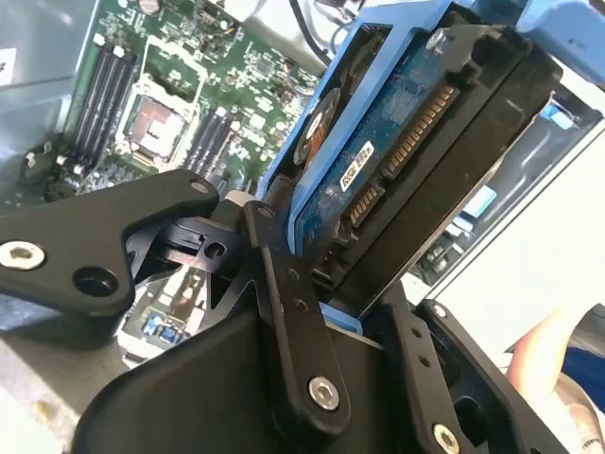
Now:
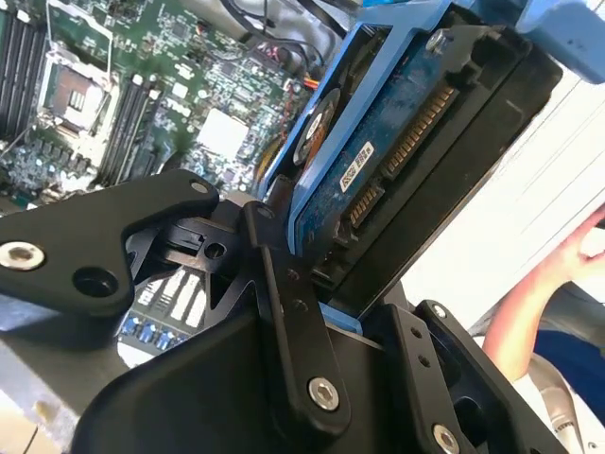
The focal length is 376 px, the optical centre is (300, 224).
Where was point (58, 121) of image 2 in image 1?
[134, 147]
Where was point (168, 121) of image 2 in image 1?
[242, 149]
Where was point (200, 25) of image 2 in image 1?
[288, 63]
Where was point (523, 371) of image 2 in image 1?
[550, 389]
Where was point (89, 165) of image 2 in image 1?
hidden
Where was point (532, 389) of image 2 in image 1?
[560, 406]
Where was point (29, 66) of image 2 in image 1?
[114, 96]
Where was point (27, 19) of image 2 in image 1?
[122, 54]
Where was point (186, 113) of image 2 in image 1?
[261, 143]
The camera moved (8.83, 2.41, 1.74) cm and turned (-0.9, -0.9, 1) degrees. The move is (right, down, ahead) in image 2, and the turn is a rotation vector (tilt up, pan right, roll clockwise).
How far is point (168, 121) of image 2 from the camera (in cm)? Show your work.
Same point in image 1: (242, 149)
Lens distortion: small
Without the rotation = (242, 149) rotated by (0.9, 0.9, -1) degrees = (247, 144)
Shift in x = 247 - 168 = 79 px
Pixels from centre = 247 - 300 = -53 px
Depth = (focal length × move right - pixels from centre × move ahead) / shift = (376 × 8.83 - (-53) × 1.74) / 79 = (3320.08 - (-92.22)) / 79 = 3412.3 / 79 = 43.2 cm
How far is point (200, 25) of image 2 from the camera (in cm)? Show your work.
Same point in image 1: (288, 63)
Lens distortion: small
Without the rotation = (288, 63) rotated by (0.9, 0.9, -1) degrees = (291, 56)
Shift in x = 291 - 200 = 91 px
Pixels from centre = 291 - 300 = -9 px
Depth = (focal length × move right - pixels from centre × move ahead) / shift = (376 × 8.83 - (-9) × 1.74) / 91 = (3320.08 - (-15.66)) / 91 = 3335.74 / 91 = 36.7 cm
